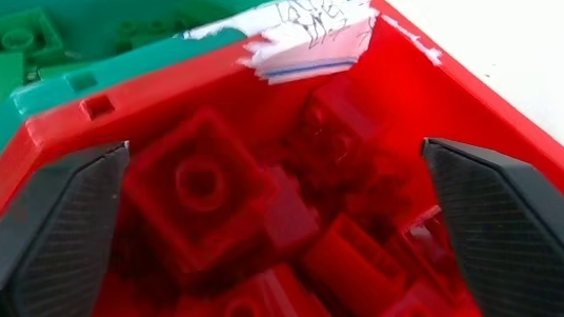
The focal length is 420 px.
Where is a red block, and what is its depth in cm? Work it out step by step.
Location: (195, 183)
Edge pixels: (163, 139), (240, 251)
Apparent size = √((240 - 163)² + (251 - 139)²) = 136 px
Physical size ≈ 4.3 cm
Depth = focal length × physical size / apparent size = 420 × 4.3 / 136 = 13.3 cm
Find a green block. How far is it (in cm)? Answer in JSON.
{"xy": [26, 32], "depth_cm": 20.1}
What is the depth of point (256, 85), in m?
0.15
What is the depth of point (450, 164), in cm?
9.2
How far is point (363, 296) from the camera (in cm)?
14.4
